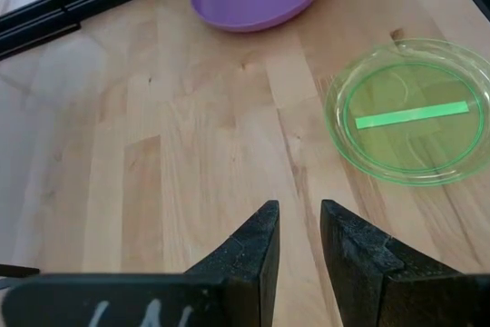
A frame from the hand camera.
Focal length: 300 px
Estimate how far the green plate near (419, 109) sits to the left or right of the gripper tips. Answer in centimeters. right by 12.6
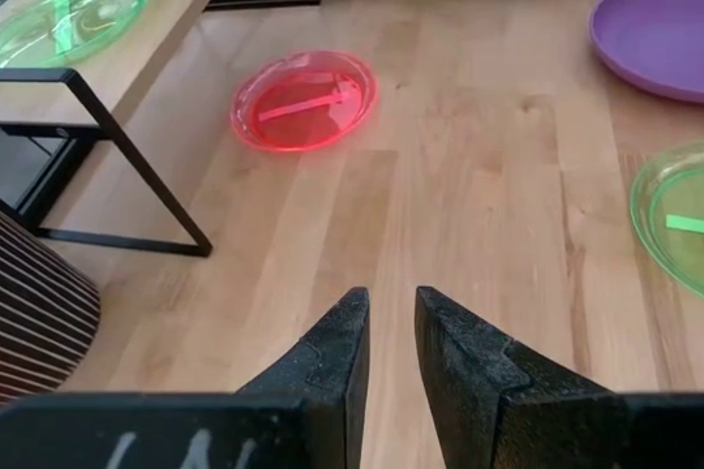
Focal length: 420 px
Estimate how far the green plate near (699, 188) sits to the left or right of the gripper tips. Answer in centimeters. right by 25.6
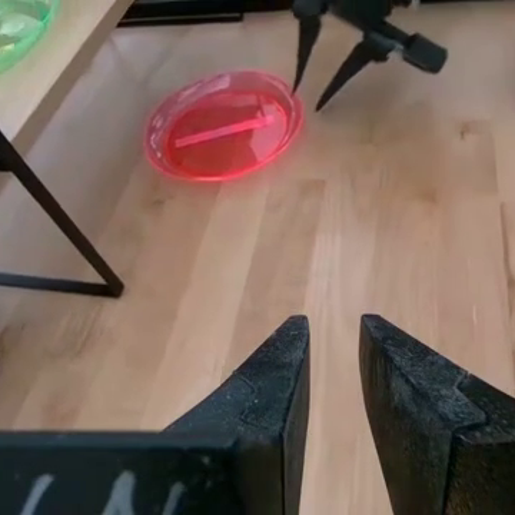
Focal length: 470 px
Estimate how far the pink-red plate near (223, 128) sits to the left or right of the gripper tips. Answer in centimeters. left by 8.0
